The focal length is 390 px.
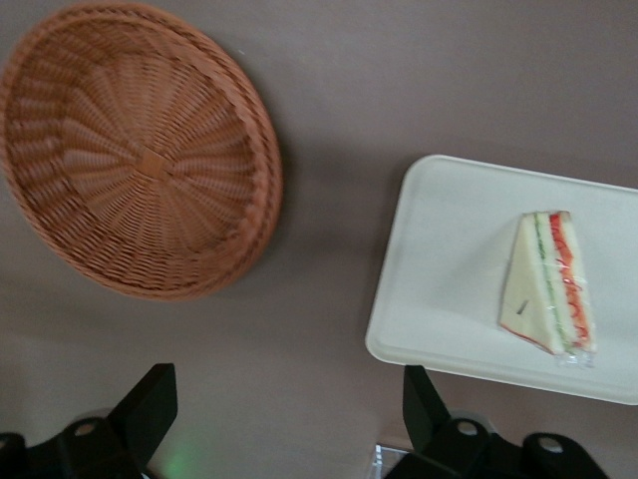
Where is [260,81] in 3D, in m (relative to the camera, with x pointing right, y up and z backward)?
(-0.062, 0.165, -0.389)

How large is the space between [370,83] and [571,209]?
25.3cm

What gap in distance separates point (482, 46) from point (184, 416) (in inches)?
24.00

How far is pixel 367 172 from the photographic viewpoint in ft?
1.364

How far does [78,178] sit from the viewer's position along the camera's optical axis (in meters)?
0.433

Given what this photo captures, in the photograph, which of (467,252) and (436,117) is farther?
(467,252)

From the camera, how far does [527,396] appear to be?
51.1 cm

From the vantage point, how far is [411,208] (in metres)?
0.425

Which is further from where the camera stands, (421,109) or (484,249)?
(484,249)

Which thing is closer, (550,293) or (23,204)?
(550,293)

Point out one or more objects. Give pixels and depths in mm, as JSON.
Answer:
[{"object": "basket", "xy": [140, 150], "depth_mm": 418}]

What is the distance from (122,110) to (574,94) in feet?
1.493

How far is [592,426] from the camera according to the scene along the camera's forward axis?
519 millimetres

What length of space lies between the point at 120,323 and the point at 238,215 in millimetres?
247

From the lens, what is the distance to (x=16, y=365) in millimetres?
567

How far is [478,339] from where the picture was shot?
483mm

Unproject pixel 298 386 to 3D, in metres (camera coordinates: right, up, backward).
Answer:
(-0.032, -0.197, -0.537)

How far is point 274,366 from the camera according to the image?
0.526m
